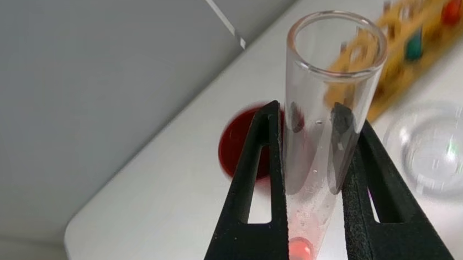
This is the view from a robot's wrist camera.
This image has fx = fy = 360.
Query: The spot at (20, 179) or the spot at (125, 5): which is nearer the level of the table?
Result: spot at (20, 179)
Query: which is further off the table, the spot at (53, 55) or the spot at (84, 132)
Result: spot at (53, 55)
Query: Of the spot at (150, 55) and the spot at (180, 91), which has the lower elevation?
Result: spot at (180, 91)
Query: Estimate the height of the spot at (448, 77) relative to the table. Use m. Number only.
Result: 0.000
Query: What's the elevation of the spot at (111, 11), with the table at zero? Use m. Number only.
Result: 0.169
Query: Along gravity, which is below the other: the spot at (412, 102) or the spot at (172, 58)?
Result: spot at (412, 102)
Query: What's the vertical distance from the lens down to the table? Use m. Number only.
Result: 0.364
